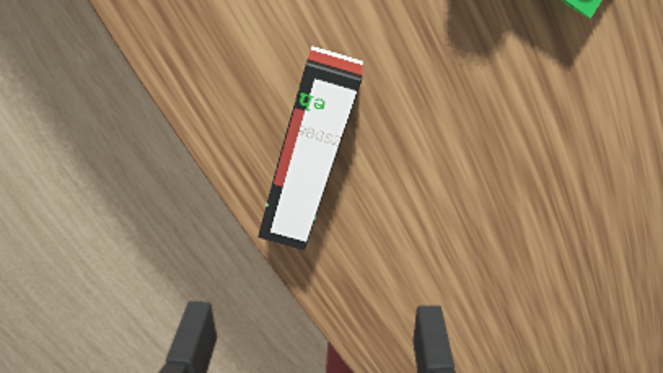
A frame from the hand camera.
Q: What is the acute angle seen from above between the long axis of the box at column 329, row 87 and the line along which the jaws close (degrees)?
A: 73°
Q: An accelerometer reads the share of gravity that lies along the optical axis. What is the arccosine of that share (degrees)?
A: 30°
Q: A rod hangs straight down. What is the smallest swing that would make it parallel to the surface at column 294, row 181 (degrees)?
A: 90°
